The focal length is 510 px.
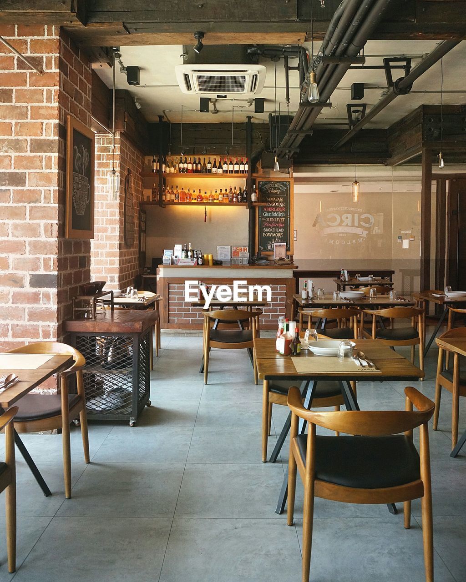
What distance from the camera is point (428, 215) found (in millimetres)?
7992

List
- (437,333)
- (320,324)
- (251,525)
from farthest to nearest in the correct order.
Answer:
1. (437,333)
2. (320,324)
3. (251,525)

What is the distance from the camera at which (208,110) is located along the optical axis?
24.8 feet

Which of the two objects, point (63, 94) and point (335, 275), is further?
point (335, 275)

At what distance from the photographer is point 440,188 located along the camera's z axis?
8.66 m

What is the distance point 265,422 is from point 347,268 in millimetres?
8194

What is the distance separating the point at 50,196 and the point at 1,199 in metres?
0.35

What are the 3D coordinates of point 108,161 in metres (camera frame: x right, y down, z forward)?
(-1.72, -1.79, 6.98)

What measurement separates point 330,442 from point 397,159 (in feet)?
25.6

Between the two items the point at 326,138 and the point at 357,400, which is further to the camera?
the point at 326,138

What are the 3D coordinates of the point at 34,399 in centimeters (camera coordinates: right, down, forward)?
(-113, 62, 289)

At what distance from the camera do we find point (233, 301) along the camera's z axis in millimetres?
5465

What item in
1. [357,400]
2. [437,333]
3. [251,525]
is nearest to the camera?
[251,525]

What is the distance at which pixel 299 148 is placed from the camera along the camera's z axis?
9.02 m

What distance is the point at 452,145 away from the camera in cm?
779

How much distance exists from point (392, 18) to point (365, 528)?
133 inches

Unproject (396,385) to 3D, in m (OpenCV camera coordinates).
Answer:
(1.56, 0.90, 4.84)

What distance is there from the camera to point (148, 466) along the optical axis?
119 inches

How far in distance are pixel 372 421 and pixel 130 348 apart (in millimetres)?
2726

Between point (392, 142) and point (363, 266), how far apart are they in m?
2.70

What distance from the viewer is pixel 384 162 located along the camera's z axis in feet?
31.0

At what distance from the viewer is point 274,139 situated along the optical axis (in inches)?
326

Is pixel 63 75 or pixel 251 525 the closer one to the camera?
pixel 251 525
